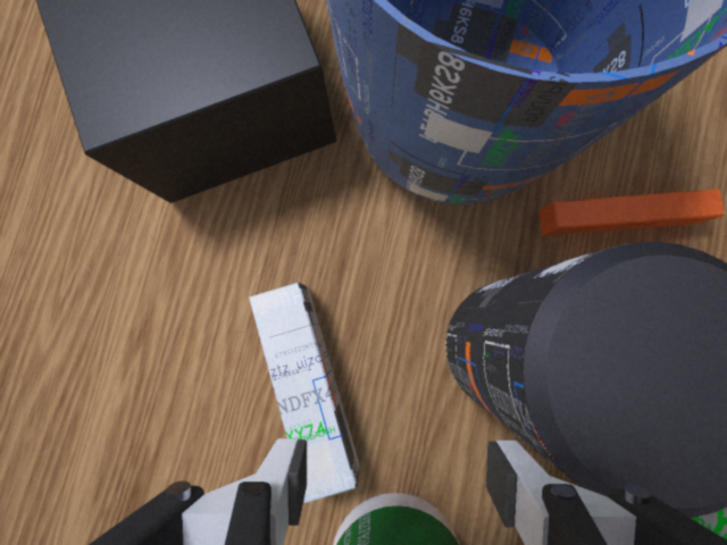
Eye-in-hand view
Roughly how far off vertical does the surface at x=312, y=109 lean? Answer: 0°
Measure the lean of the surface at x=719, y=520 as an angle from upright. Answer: 0°
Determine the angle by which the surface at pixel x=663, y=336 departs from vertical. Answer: 90°
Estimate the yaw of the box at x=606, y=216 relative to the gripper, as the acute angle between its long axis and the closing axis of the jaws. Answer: 5°
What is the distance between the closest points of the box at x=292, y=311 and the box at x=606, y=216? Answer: 124mm
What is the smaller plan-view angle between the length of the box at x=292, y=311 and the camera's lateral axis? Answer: 73°
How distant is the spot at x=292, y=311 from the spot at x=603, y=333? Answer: 129mm
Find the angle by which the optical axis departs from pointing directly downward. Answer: 6°
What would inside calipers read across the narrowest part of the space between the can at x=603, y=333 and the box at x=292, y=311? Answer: 57mm
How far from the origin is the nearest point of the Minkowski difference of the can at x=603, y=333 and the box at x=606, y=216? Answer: 27mm
